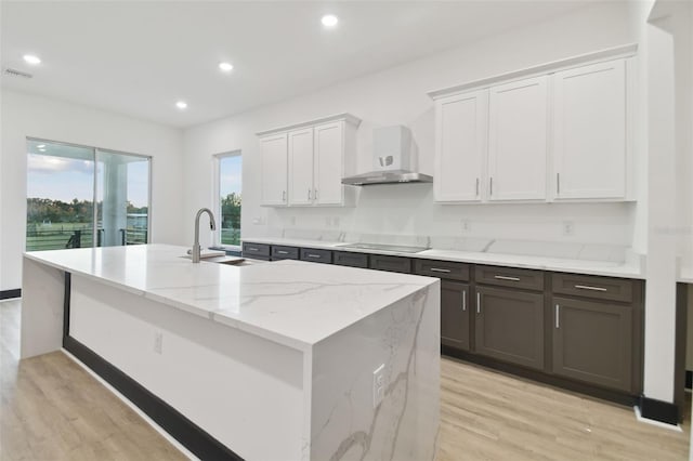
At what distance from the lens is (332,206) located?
4195 mm

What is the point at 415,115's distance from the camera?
12.3 ft

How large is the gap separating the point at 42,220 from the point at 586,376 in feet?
22.6

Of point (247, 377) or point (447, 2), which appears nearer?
point (247, 377)

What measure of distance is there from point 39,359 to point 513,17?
16.6 feet

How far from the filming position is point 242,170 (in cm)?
566

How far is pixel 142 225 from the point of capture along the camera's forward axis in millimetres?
6195

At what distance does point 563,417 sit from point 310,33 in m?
3.72

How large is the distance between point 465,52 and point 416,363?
3.23 metres

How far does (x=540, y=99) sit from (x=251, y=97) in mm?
3850

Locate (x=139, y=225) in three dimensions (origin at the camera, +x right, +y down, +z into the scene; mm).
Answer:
(-3824, -90, 6156)

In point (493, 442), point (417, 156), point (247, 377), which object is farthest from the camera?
point (417, 156)

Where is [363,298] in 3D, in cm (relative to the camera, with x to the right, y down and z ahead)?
(7, 28, 140)

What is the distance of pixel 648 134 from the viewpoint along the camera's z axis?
2121 mm

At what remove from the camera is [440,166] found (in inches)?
129

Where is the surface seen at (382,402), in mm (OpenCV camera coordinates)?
(140, 660, 1284)

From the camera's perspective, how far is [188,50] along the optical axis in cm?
357

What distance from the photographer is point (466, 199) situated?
10.3 feet

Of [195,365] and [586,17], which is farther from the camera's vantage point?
[586,17]

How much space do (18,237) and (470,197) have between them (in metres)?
6.02

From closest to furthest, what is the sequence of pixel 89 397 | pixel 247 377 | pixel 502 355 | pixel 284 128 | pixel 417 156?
pixel 247 377 < pixel 89 397 < pixel 502 355 < pixel 417 156 < pixel 284 128

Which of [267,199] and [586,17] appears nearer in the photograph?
[586,17]

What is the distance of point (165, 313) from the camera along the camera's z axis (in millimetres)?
1862
